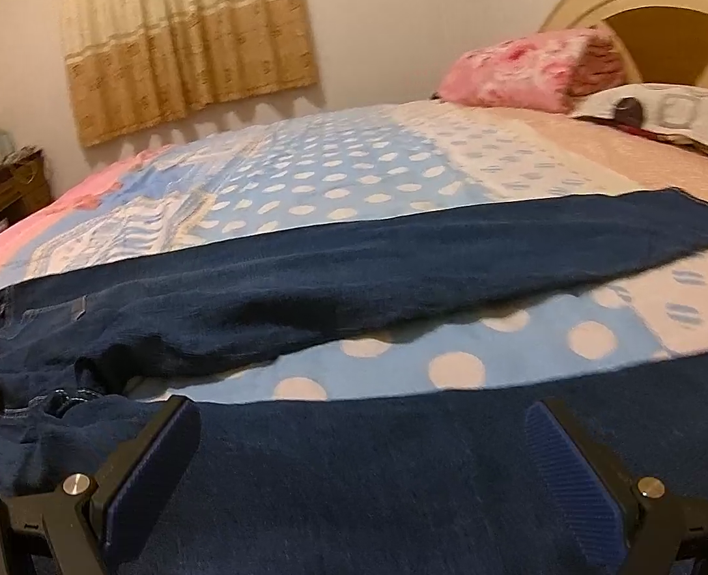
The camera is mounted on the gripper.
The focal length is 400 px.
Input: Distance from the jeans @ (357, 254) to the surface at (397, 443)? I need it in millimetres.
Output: 196 millimetres
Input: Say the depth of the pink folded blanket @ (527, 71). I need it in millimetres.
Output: 930 millimetres
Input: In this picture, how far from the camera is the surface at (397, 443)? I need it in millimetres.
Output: 179 millimetres
